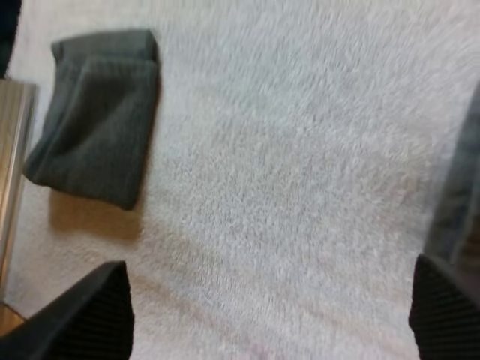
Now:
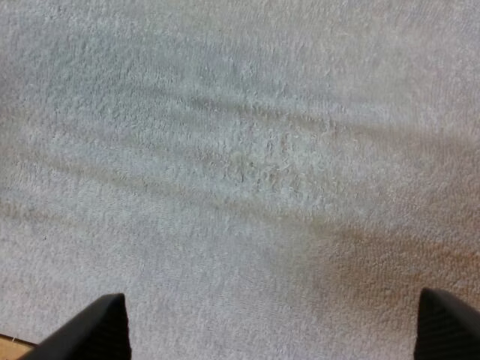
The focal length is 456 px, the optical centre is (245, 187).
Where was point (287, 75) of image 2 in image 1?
out of view
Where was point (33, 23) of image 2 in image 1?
[285, 137]
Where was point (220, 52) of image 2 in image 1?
out of view
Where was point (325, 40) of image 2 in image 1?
out of view
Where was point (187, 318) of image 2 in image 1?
out of view
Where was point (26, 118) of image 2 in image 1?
[276, 246]
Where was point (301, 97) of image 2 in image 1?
out of view
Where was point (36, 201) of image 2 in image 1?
[286, 348]
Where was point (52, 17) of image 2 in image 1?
[308, 131]
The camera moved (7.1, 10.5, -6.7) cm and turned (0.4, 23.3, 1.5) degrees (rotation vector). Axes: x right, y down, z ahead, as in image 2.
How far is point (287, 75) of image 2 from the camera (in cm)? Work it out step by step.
Match in image 1: out of view, so can't triangulate
Depth by eye ≈ 33.2 cm
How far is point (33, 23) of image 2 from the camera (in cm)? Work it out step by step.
Match in image 1: (285, 137)
Lens distortion: small
Without the rotation = (285, 137) rotated by (-0.4, -23.3, -1.5) degrees = (93, 139)
Parallax in y = 139 - 23 = 116 px
Pixels from centre = 139 - 187 = -48 px
Depth = (focal length · move down - pixels from centre · move ahead) / parallax = (456 · 10.5 - (-48) · (-6.7)) / 116 = (4788 - 321.6) / 116 = 4466.4 / 116 = 38.5 cm
